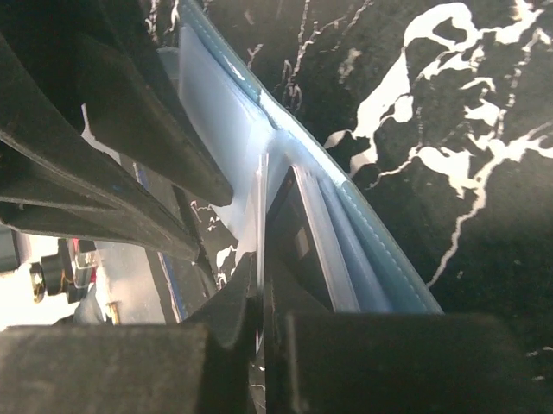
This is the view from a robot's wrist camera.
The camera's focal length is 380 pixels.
For this photo, is the point at (135, 85) or the point at (518, 88) closer to the camera?
Answer: The point at (518, 88).
What's the distance between the point at (84, 187) and the point at (518, 88)?
Answer: 14.1 centimeters.
Give an estimate of the distance between the point at (393, 178) and the point at (289, 130).
Answer: 4.1 centimeters.
What's the distance to the point at (289, 130) from the camera position?
Answer: 13.7 centimeters.
Is distance camera to the point at (84, 187) smaller than 7.9 centimeters? Reply YES or NO.
Answer: NO.
Can you tell how far the point at (365, 83) is from the camera?
Answer: 13.1 centimeters.
